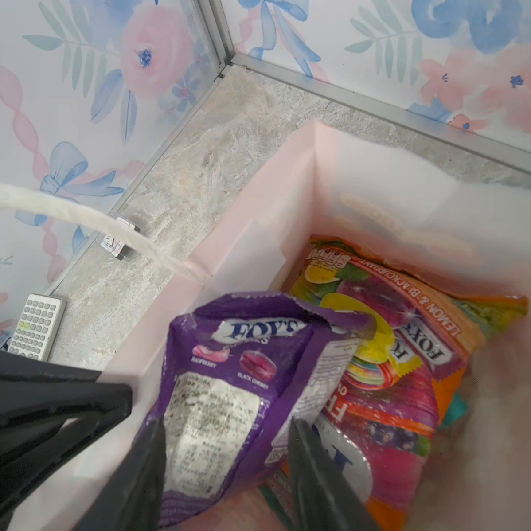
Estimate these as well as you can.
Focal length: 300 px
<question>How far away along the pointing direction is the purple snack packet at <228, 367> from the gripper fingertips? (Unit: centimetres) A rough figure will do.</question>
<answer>Depth-wise, along the approach, the purple snack packet at <228, 367> lies in front of the fingers by 4 centimetres.</answer>
